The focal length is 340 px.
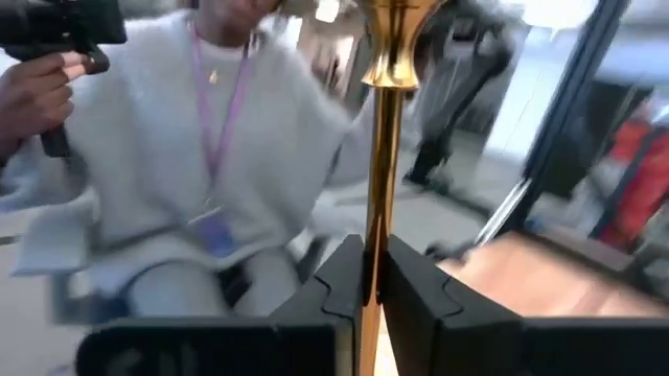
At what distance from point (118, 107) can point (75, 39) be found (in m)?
0.121

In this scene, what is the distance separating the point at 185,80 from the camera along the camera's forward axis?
0.466m

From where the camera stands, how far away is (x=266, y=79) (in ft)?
1.700

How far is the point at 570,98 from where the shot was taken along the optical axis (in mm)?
594

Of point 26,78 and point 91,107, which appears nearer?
point 26,78

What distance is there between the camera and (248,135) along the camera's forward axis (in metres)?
0.524

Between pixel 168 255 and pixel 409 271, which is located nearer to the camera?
pixel 409 271

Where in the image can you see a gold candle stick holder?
[385, 157]

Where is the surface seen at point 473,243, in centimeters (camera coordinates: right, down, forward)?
(24.7, 9.8, 60.7)

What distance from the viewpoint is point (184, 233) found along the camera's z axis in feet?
1.798

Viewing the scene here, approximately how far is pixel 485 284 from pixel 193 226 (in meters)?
0.457

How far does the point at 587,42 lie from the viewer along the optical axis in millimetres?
561

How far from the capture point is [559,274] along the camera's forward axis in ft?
1.846

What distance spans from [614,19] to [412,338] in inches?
27.92

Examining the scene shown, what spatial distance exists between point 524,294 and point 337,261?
496mm

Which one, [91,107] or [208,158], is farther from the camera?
[208,158]

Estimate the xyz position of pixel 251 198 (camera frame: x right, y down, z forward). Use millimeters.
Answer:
(-142, 16, 571)

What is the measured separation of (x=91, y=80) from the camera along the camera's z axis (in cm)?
40.7
